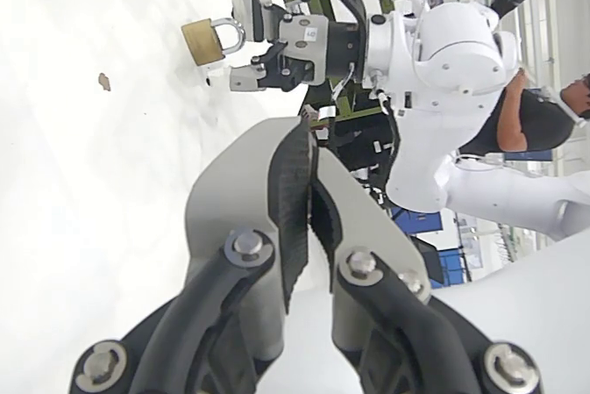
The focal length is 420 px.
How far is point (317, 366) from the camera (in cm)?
44.9
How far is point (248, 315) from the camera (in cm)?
8.6
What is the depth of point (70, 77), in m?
0.284
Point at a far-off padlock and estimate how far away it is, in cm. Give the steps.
Pixel: (200, 35)
Opposite edges: (208, 19), (222, 59)
Size in pixels = sqrt((222 - 208)^2 + (59 - 19)^2) = 42 px
True size: about 4.3 cm
Distance = focal length * true size / size in pixels = 420 * 4.3 / 42 = 43.0 cm
